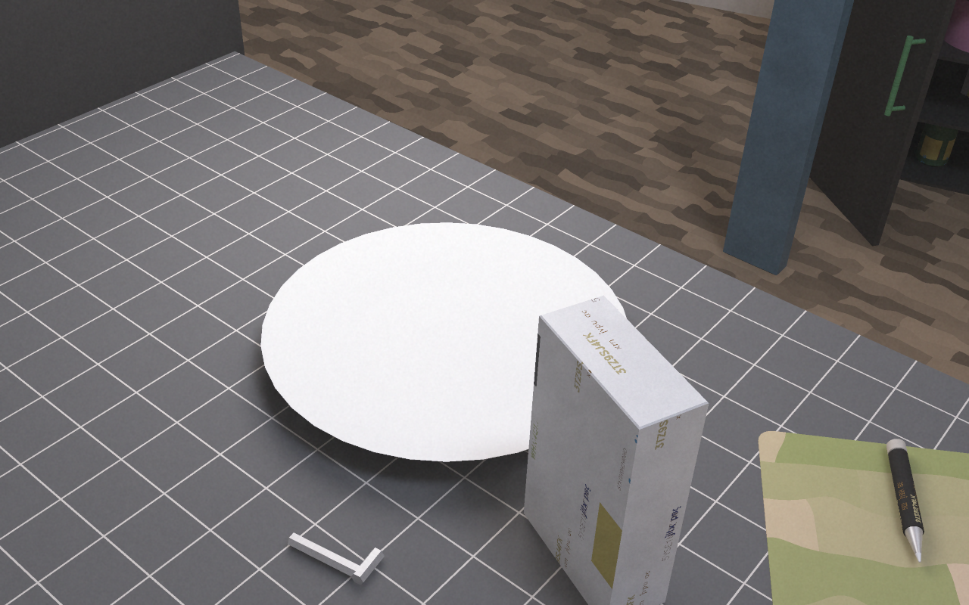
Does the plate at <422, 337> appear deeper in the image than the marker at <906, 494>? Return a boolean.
True

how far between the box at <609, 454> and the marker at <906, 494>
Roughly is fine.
About 0.23m.

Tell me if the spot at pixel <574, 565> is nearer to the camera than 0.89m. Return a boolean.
True

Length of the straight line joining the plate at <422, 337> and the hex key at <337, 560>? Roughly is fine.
About 0.20m.

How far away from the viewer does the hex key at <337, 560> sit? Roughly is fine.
About 0.59m.

